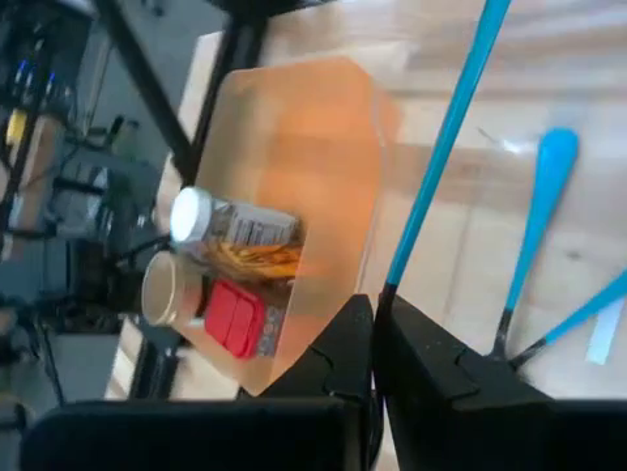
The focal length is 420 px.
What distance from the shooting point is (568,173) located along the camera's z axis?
23.4 cm

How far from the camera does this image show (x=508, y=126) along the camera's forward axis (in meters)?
0.268

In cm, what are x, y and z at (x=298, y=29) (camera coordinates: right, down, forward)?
(-1.6, -22.5, 46.5)

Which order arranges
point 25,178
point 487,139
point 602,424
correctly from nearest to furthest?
point 602,424 → point 487,139 → point 25,178

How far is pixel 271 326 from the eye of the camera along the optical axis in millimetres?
304

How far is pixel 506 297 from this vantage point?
25.0 centimetres

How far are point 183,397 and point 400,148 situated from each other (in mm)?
393

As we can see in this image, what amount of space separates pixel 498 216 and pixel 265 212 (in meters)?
0.192

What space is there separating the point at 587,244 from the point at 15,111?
2.035m

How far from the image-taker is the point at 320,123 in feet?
1.331

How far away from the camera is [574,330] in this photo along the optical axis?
0.721ft

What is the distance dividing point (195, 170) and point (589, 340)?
42.3 cm

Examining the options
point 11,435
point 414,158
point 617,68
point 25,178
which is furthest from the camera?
point 11,435

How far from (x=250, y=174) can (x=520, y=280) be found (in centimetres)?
31.6

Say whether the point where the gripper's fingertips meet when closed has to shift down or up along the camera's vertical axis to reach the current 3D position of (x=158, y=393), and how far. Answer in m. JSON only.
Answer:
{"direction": "down", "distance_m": 0.175}

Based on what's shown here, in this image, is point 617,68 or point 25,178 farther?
point 25,178

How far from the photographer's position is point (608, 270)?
0.213 meters

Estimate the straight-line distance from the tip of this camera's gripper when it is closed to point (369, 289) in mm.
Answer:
225

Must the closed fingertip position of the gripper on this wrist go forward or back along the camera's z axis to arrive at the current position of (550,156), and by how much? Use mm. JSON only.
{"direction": "forward", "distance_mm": 131}

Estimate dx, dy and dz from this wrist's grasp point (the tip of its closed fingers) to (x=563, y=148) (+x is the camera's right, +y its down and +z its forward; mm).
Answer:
(128, -70, 127)

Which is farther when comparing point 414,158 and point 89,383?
point 89,383

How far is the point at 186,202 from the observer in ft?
1.125

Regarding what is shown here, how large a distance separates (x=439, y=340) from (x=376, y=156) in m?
0.278

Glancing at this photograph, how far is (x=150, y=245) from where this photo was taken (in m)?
0.581

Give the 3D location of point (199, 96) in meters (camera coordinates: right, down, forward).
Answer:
(-0.158, -0.194, 0.601)

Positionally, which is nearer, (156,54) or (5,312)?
(5,312)

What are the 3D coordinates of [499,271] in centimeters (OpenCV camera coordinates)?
(11.6, 2.2, 25.6)
